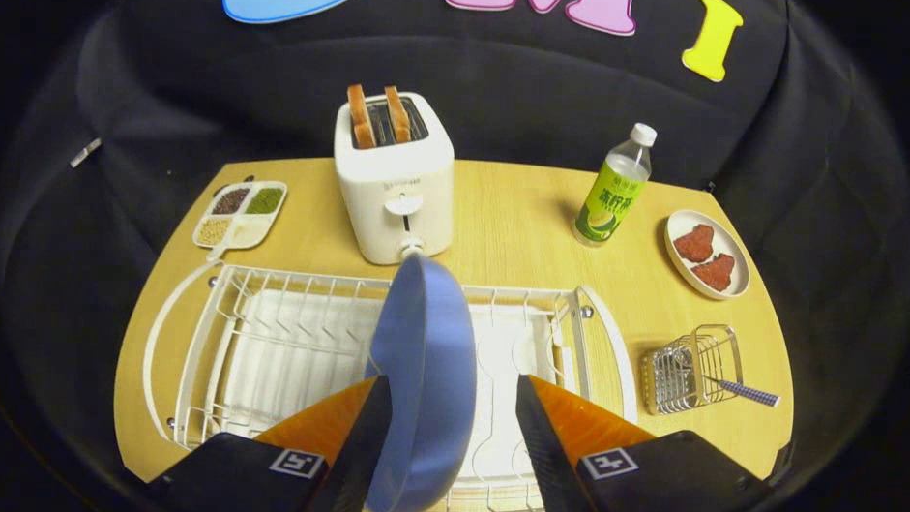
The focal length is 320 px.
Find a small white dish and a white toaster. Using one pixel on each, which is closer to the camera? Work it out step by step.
Small white dish: at (708, 255), depth ~ 44.0 cm
White toaster: at (395, 181), depth ~ 29.2 cm
Depths: 29.2 < 44.0
Answer: white toaster
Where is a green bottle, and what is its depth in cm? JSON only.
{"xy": [612, 186], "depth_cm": 36.7}
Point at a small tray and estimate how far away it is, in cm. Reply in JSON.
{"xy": [242, 215], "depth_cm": 41.8}
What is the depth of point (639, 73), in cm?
46.4
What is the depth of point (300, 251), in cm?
40.5
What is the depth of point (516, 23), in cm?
38.6
